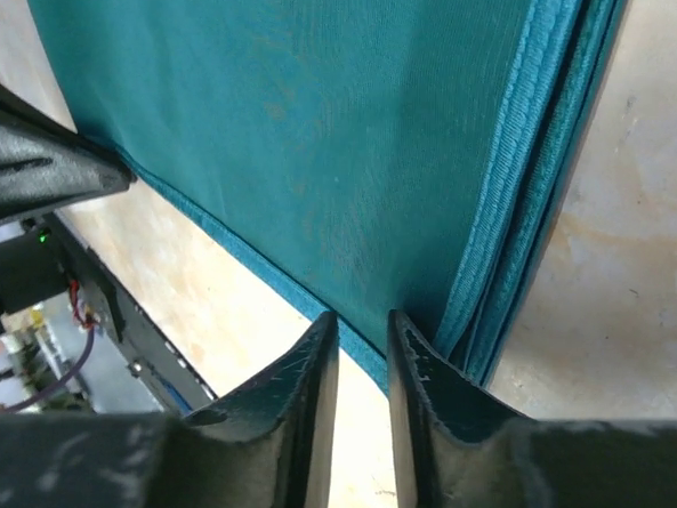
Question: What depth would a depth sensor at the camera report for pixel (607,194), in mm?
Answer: About 88 mm

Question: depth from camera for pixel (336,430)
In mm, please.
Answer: About 221 mm

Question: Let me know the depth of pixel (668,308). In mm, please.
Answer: About 89 mm

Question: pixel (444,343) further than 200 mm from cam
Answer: Nope

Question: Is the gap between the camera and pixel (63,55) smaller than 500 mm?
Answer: Yep

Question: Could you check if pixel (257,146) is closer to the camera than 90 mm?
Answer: Nope

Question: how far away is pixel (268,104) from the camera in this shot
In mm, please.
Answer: About 156 mm

